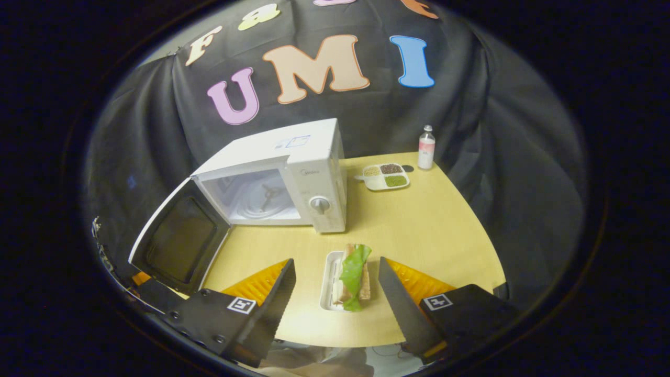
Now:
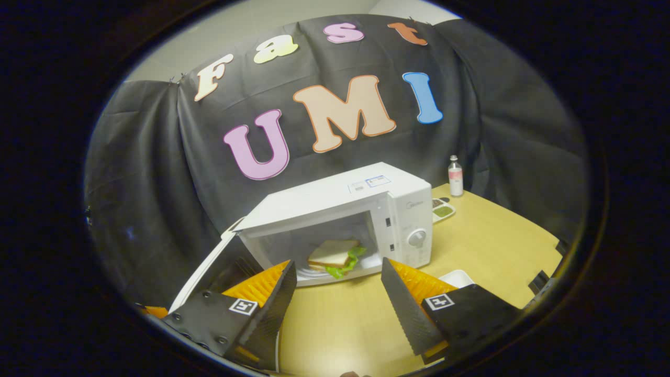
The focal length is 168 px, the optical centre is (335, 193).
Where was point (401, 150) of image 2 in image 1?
[373, 108]
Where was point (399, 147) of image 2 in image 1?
[371, 105]
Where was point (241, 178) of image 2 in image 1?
[221, 124]
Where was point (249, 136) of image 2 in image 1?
[227, 90]
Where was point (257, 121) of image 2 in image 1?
[233, 78]
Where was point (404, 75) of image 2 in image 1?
[392, 37]
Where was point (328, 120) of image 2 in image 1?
[294, 75]
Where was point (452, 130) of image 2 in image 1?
[443, 100]
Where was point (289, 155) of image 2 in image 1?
[259, 105]
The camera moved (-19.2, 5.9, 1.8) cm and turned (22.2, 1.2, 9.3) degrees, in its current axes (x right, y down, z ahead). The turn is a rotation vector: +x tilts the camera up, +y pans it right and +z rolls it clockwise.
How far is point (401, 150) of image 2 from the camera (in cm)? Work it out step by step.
Same point in image 1: (373, 108)
Lens distortion: too large to triangulate
Estimated depth ≈ 65.6 cm
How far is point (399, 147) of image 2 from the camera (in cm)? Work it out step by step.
Same point in image 1: (371, 105)
Lens distortion: too large to triangulate
Estimated depth ≈ 65.2 cm
